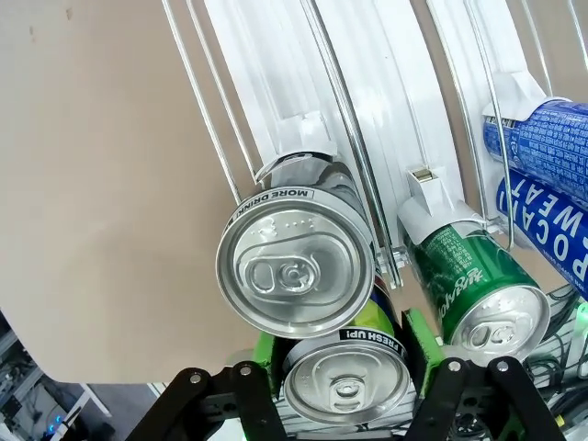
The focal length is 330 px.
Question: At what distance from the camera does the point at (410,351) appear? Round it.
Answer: 5 in.

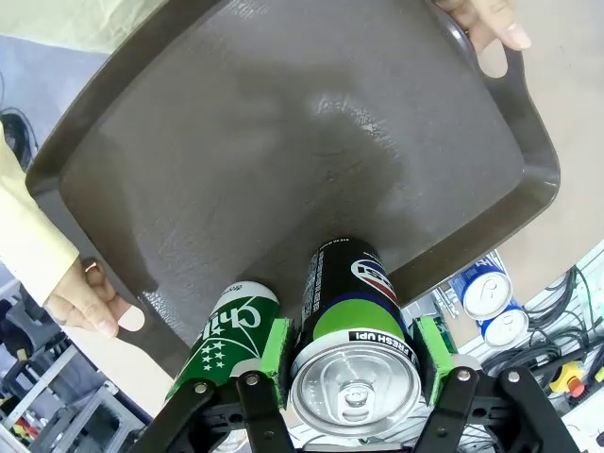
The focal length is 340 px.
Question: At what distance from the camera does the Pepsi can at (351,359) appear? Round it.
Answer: 4 in.

